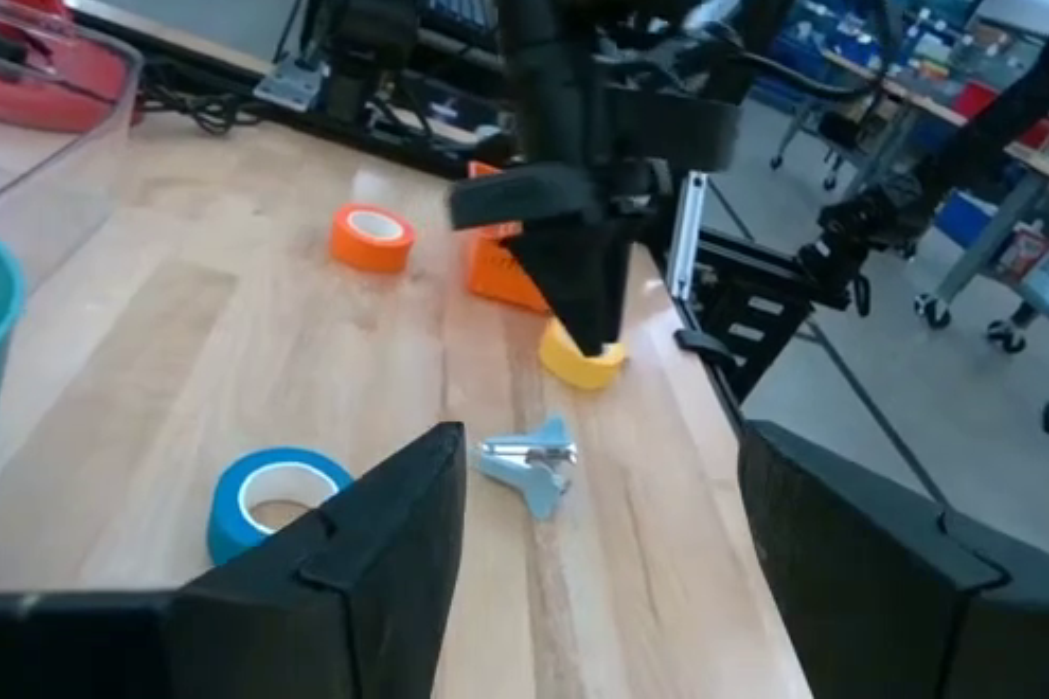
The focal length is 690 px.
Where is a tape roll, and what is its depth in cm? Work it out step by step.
Location: (289, 475)
Edge pixels: (209, 526), (322, 455)
Span in pixels = sqrt((322 - 209)**2 + (526 - 455)**2) = 133 px
Physical span ~ 5.6 cm
Distance from the camera = focal length * physical span / span in pixels = 690 * 5.6 / 133 = 29.1 cm
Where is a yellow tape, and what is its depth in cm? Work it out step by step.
Location: (581, 373)
Edge pixels: (542, 345), (615, 372)
Span in pixels = sqrt((615 - 542)**2 + (372 - 345)**2) = 78 px
Physical span ~ 5.6 cm
Distance from the camera = focal length * physical span / span in pixels = 690 * 5.6 / 78 = 49.5 cm
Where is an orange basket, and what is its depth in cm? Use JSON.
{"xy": [496, 278], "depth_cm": 53.4}
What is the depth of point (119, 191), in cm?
47.4
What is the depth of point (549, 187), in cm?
29.5
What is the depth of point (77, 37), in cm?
50.7
